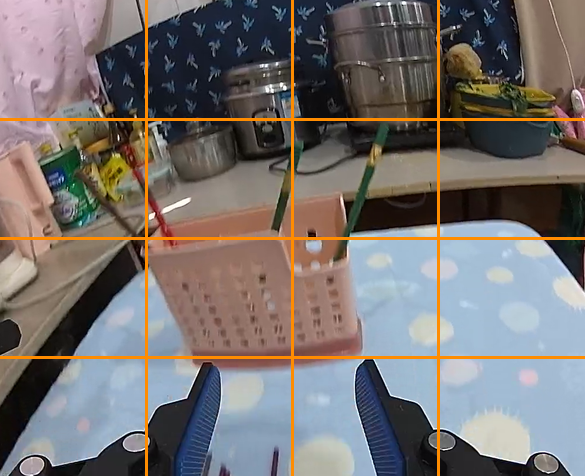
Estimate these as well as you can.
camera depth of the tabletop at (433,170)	69.0 cm
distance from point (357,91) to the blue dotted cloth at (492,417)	74.8 cm
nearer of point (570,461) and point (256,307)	point (570,461)
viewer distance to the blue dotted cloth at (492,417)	23.9 cm
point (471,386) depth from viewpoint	27.2 cm
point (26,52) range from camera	78.1 cm
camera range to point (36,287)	52.0 cm
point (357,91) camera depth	80.5 cm
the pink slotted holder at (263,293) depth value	31.7 cm
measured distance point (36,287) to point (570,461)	75.3 cm
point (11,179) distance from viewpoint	59.3 cm
